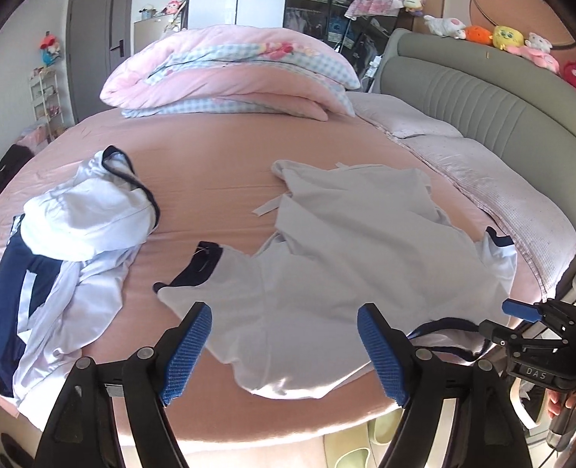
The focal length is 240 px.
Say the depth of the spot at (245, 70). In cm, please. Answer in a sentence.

Relative to the camera, the spot at (245, 70) sits at a depth of 63.1 cm.

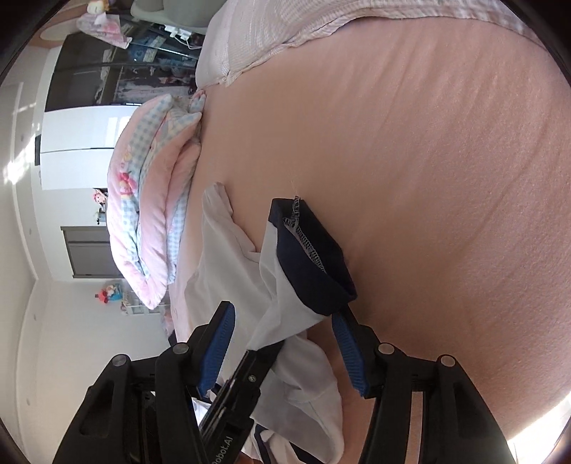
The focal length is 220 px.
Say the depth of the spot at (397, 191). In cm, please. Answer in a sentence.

Relative to the camera, the spot at (397, 191) sits at a depth of 10.1 cm.

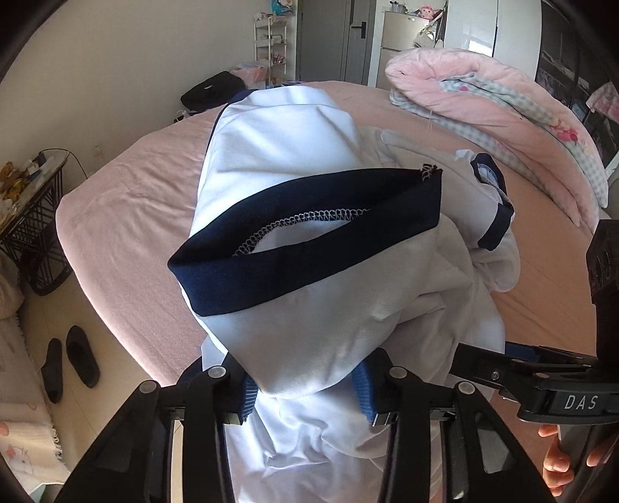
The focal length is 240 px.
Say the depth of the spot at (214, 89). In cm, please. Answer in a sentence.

Relative to the camera, the spot at (214, 89) sits at a depth of 143.4 cm.

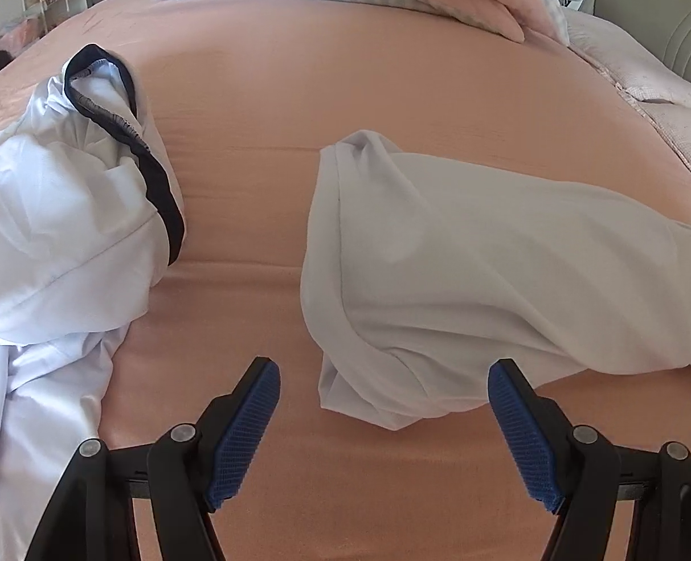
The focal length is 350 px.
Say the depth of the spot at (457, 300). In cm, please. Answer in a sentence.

Relative to the camera, the spot at (457, 300) sits at a depth of 11.5 cm.

